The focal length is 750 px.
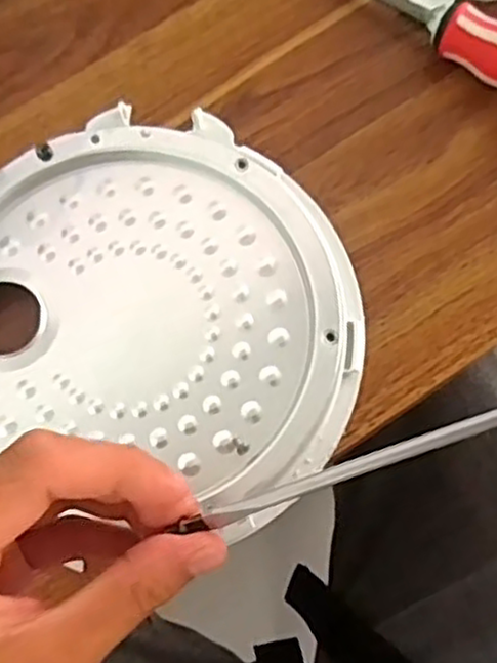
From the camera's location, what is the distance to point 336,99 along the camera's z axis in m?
0.375

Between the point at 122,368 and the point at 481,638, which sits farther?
the point at 481,638

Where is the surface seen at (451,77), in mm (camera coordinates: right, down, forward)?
(99, -122, 371)

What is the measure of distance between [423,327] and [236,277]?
0.088 m

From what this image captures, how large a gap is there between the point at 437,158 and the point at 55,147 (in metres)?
0.177

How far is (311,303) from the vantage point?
32.7 centimetres

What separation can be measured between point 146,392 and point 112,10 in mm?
199

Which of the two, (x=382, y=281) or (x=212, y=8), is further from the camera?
(x=212, y=8)

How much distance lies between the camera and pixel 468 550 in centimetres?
46.1

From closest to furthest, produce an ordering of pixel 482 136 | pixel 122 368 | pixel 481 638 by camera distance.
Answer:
pixel 122 368
pixel 482 136
pixel 481 638

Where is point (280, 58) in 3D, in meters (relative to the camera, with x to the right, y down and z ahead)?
(0.017, -0.134, 0.385)

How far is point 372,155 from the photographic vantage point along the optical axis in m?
0.365

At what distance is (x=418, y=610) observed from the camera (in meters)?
0.457

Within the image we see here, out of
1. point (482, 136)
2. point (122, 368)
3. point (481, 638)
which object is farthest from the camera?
point (481, 638)

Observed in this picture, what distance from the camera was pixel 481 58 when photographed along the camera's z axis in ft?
1.167

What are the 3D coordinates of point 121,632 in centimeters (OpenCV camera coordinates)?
(-3.5, 8.4, 20.3)

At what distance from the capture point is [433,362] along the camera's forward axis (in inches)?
13.18

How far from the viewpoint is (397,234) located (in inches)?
13.87

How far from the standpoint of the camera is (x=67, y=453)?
18.9cm

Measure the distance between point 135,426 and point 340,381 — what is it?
0.298ft

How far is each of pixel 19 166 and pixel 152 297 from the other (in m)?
0.084

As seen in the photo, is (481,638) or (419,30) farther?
(481,638)

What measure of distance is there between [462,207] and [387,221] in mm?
36
